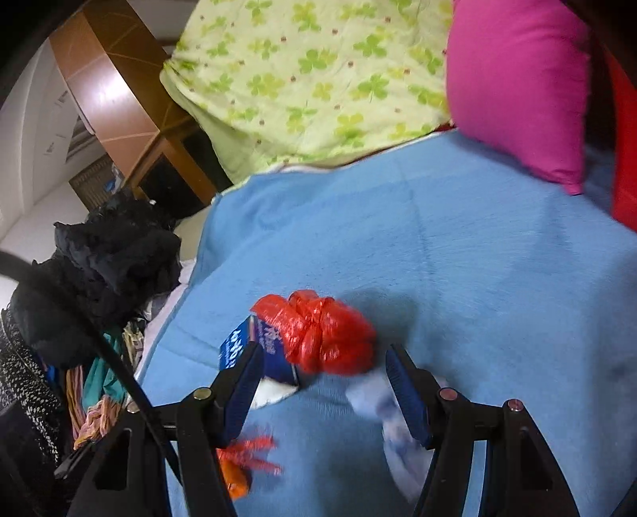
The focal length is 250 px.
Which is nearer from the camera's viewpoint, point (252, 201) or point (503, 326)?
point (503, 326)

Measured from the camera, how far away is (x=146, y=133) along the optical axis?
65.5 cm

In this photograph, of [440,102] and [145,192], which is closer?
[440,102]

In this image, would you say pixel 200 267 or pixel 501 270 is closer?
pixel 501 270

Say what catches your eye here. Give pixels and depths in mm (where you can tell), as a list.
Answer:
- box [239, 346]
- tissue [382, 401]: 126 mm
- red bag [322, 334]: 170 mm

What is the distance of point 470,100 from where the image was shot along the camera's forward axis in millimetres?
268

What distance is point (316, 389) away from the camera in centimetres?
19.2

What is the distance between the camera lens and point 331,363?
0.166 meters

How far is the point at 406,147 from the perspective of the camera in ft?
1.556

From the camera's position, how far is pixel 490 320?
0.150m

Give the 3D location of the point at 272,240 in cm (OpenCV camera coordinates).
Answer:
(-9.5, -7.6, 45.2)

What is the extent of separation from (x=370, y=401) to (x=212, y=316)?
12.57 inches

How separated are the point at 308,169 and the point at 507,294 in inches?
22.11

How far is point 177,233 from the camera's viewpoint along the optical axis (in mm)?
782

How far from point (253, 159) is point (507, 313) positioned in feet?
3.273

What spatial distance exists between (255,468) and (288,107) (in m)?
0.893

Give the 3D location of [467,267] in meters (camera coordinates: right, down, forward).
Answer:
(0.128, -0.011, 0.189)

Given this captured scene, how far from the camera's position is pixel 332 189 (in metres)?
0.482
